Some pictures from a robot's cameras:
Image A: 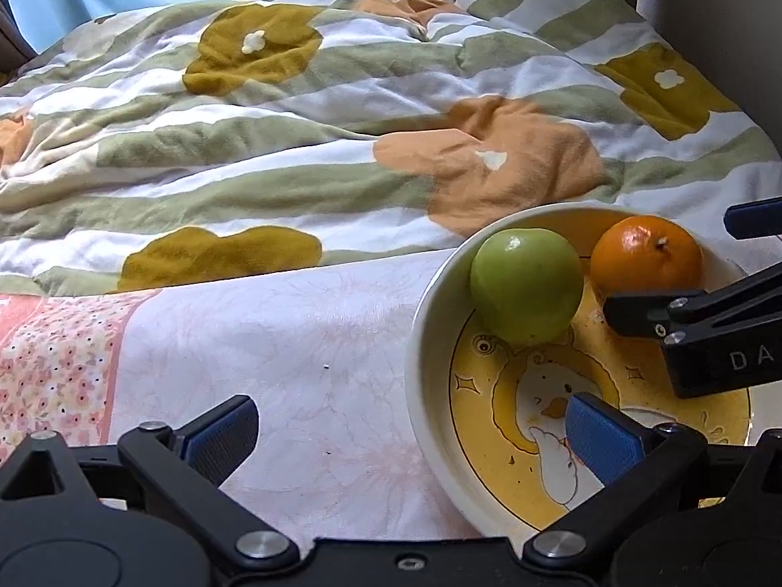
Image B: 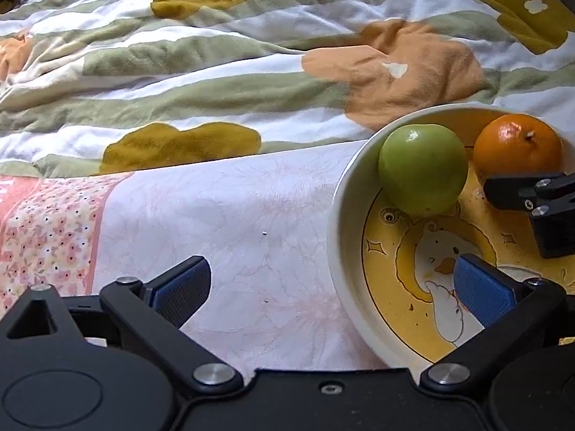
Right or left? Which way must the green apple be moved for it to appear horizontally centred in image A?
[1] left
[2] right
1
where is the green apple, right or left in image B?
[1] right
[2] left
1
